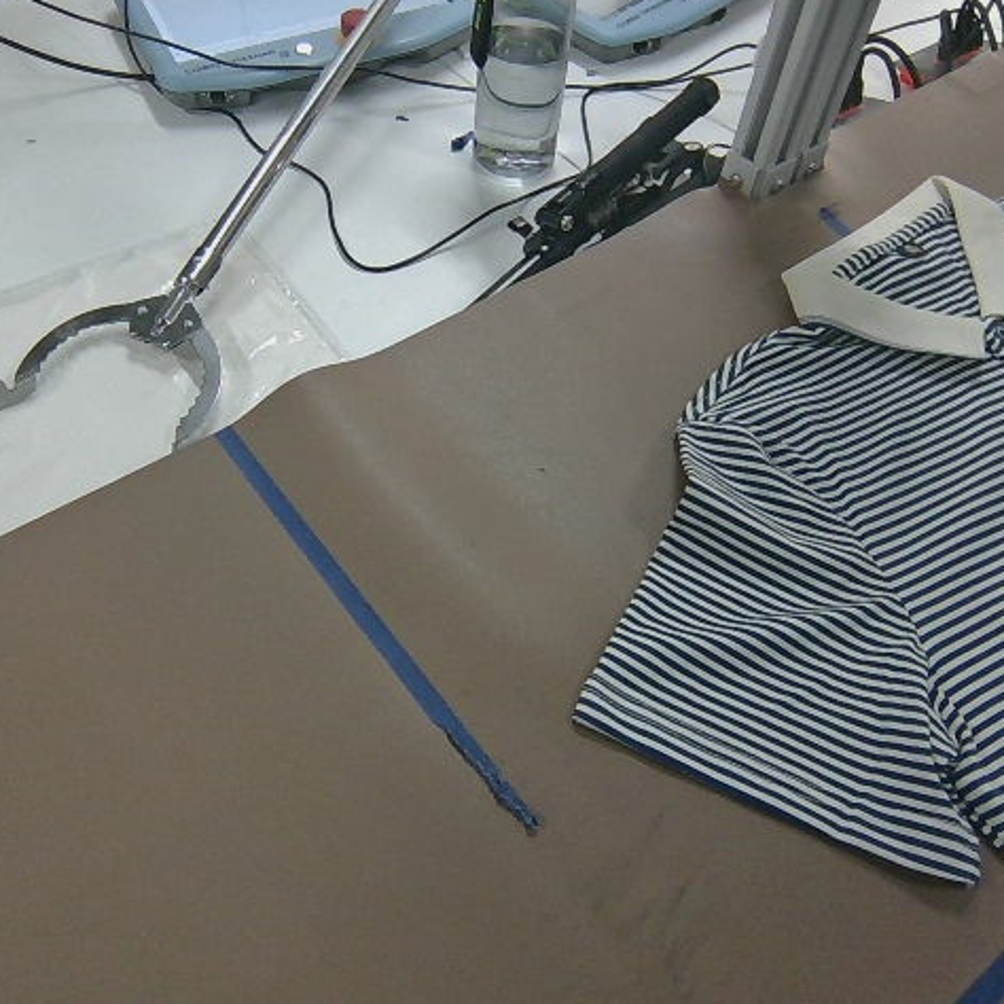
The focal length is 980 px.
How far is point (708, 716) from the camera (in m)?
0.426
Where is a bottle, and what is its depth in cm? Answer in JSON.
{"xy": [520, 34], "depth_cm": 72.8}
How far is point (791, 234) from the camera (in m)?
0.619
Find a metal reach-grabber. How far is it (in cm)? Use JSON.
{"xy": [162, 320], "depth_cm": 67.0}
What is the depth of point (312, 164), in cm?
82.3
